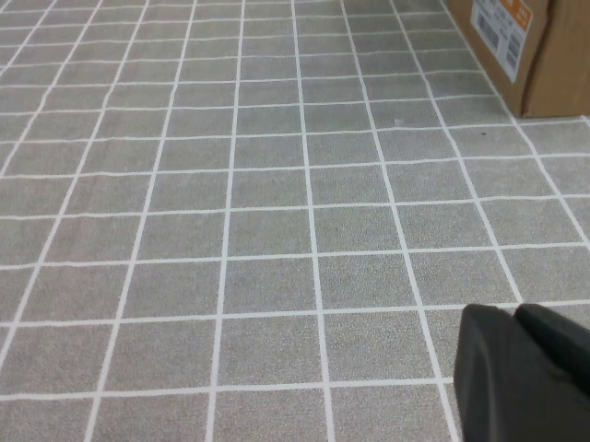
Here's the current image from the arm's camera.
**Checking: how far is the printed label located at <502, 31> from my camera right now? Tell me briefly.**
Somewhere near 40.6 centimetres.

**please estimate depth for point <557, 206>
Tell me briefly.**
Somewhere near 32.6 centimetres.

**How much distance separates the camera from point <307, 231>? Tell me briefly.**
Estimated at 31.4 centimetres.

